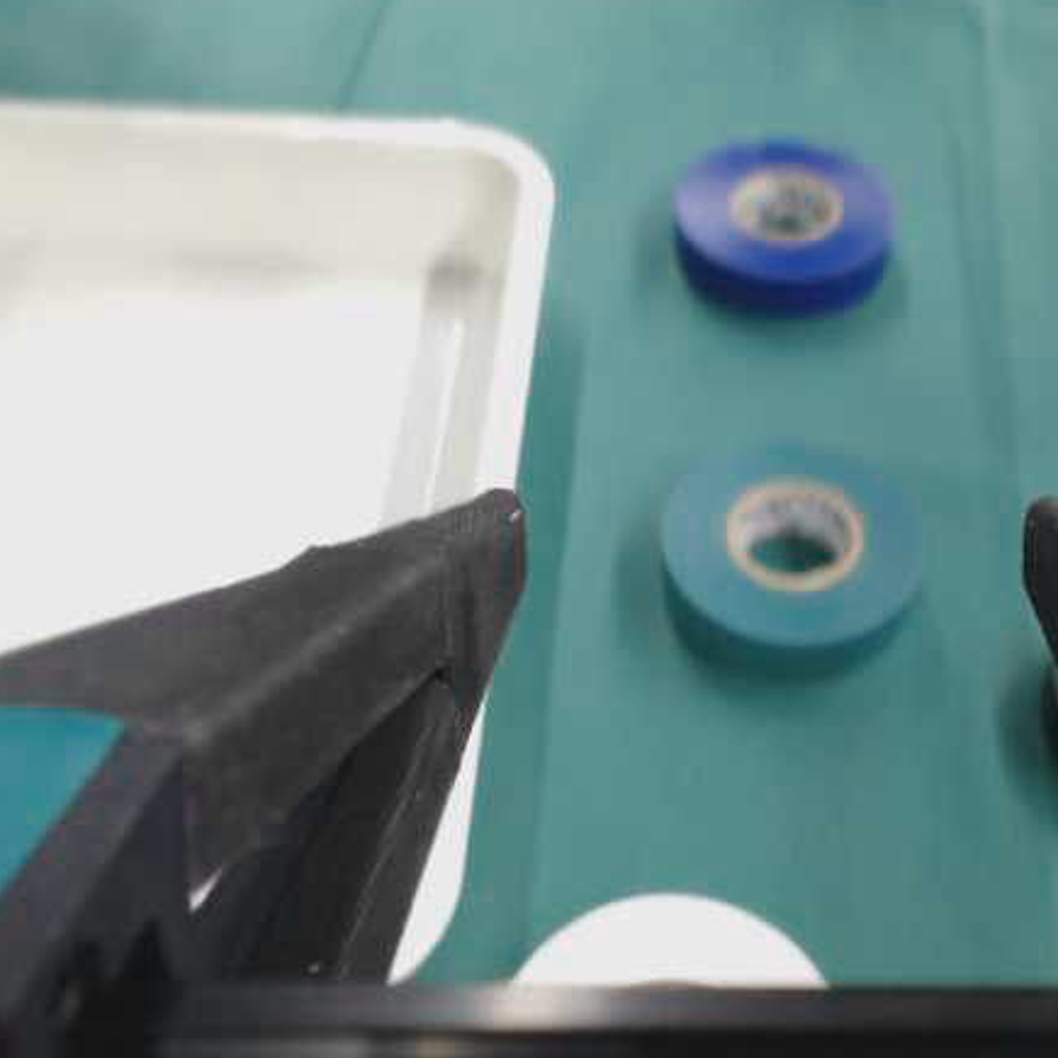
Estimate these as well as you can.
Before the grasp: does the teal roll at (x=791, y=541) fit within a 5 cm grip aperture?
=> Nope
